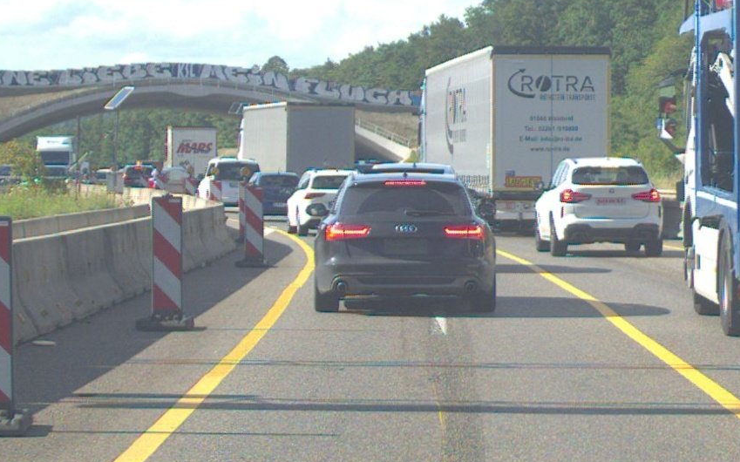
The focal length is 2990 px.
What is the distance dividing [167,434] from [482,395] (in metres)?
3.56

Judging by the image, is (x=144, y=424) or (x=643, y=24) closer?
(x=144, y=424)

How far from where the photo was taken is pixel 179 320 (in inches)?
1071

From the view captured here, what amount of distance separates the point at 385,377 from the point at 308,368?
1063 millimetres

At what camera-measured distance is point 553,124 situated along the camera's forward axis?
62920 mm

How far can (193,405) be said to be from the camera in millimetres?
18463

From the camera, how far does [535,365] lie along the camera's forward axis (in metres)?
22.4

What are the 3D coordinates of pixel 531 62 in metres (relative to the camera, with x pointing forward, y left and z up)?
(62.69, -3.38, 3.53)

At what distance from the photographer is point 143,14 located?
1697cm

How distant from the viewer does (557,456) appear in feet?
50.7

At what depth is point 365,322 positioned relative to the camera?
28.3 metres

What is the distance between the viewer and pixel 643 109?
206 ft

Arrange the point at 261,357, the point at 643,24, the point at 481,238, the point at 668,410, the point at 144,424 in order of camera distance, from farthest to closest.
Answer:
the point at 643,24 > the point at 481,238 > the point at 261,357 > the point at 668,410 > the point at 144,424

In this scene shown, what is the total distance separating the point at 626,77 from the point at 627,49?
1.94 ft

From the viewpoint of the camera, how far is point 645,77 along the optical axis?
63047 millimetres

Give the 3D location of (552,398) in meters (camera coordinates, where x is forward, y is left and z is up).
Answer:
(19.17, -1.17, -1.07)

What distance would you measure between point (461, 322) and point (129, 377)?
7735 mm

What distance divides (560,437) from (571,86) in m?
46.7

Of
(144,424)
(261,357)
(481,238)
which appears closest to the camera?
(144,424)

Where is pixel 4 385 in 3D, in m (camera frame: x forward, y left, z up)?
(16.72, 2.03, -0.85)

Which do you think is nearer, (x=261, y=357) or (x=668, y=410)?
(x=668, y=410)

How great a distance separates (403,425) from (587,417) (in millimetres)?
1187
